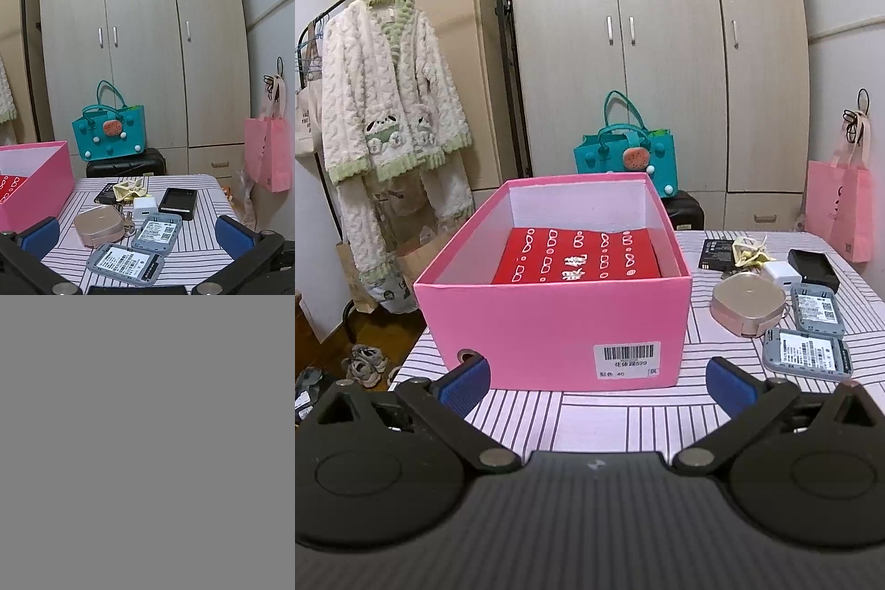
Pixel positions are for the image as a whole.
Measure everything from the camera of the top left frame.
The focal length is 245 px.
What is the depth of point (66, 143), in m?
0.51
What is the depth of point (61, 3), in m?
1.04
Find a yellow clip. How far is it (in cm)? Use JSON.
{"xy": [129, 189], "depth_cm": 45.9}
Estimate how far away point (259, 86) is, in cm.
107.0
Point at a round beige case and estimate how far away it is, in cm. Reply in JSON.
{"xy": [99, 227], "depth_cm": 35.6}
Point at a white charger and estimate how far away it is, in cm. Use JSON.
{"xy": [143, 207], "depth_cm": 42.0}
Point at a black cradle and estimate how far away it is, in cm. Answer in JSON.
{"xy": [179, 202], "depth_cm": 43.8}
